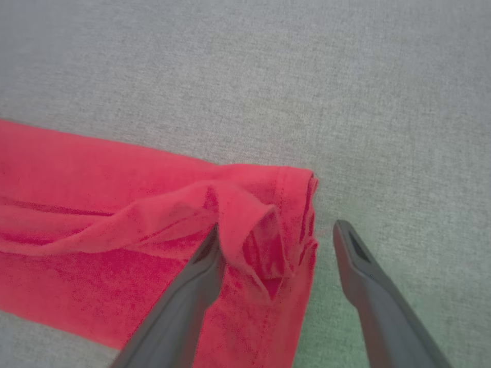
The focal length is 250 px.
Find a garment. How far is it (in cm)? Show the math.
Position in the image: (83, 213)
Edge pixels: (105, 344), (138, 147)
Apparent size = sqrt((138 - 105)**2 + (344 - 147)**2) = 200 px
Physical size ~ 10.5 cm
Depth = focal length * physical size / apparent size = 250 * 10.5 / 200 = 13.1 cm
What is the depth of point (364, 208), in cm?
14.1
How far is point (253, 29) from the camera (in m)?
0.197
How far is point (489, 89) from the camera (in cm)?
17.5
